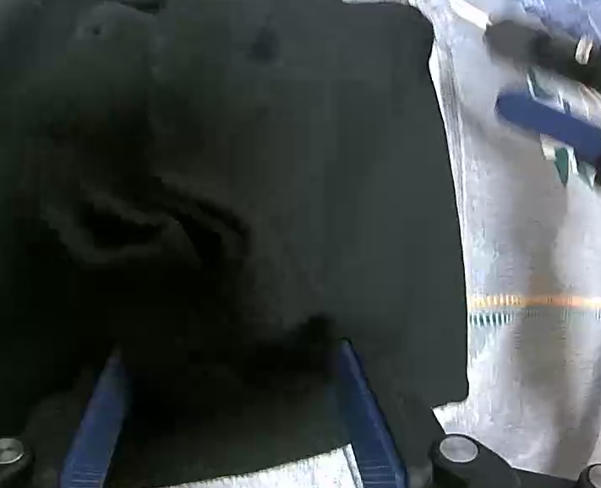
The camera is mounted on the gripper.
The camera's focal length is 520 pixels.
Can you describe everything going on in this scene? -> A large piece of dark, nearly black fabric with some wrinkles lies spread over a pale grey cloth. Two blue gripper fingers reach in from the bottom edge over the dark fabric. At the upper right, a blurry blue and black object that looks like part of another gripper hangs over the pale cloth.
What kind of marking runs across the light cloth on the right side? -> An orange stripe runs across it, with a row of small green dashes just below part of it.
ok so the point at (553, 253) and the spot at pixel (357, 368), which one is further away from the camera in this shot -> the point at (553, 253)
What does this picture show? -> It shows a gripper with blue fingers over a wrinkled dark piece of fabric lying on a pale patterned cloth.
